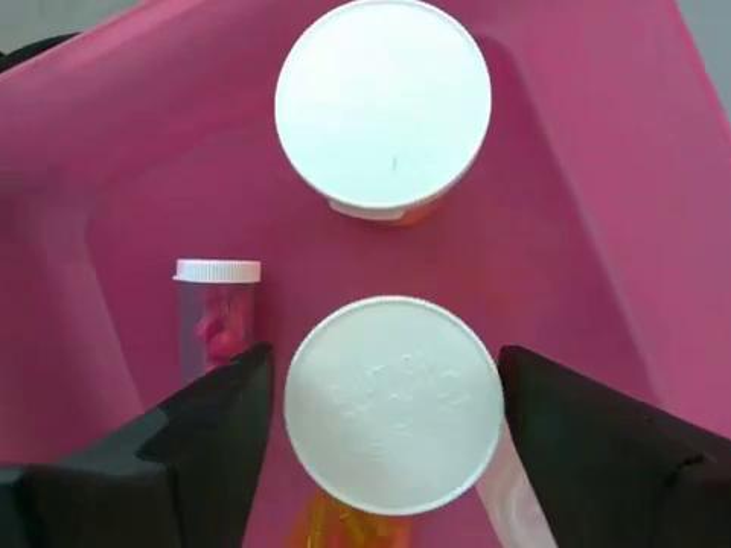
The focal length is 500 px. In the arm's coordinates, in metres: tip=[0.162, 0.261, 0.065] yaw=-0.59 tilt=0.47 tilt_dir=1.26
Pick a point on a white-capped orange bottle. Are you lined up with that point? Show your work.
White-capped orange bottle: at (395, 404)
Where the gripper would land: (389, 364)
Offset right in the picture: about 0.002 m
Offset up in the picture: about -0.006 m
Picture right, in the arm's axes = (cos(yaw), sin(yaw)) = (cos(-0.59), sin(-0.59)) = (0.831, -0.556)
Picture up, in the arm's axes = (-sin(yaw), cos(yaw)) = (0.556, 0.831)
Move = offset right * picture right + offset up * picture up = 0.002 * (0.831, -0.556) + (-0.006) * (0.556, 0.831) = (-0.002, -0.006) m
Goal = tip + move = (0.162, 0.261) + (-0.002, -0.006) = (0.160, 0.255) m
Length of the move = sqrt((-0.002)^2 + (-0.006)^2) = 0.006 m
Lined up (within 0.02 m)? 0.006 < 0.02, so yes
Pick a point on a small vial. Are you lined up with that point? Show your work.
Small vial: at (215, 311)
Where the gripper would land: (389, 364)
Offset right in the picture: about -0.059 m
Offset up in the picture: about 0.015 m
Picture right, in the arm's axes = (cos(yaw), sin(yaw)) = (cos(-0.59), sin(-0.59)) = (0.831, -0.556)
Picture up, in the arm's axes = (-sin(yaw), cos(yaw)) = (0.556, 0.831)
Move = offset right * picture right + offset up * picture up = -0.059 * (0.831, -0.556) + 0.015 * (0.556, 0.831) = (-0.041, 0.045) m
Goal = tip + move = (0.162, 0.261) + (-0.041, 0.045) = (0.121, 0.306) m
Length of the move = sqrt((-0.041)^2 + 0.045^2) = 0.061 m
Lined up (within 0.02 m)? 0.061 >= 0.02, so no
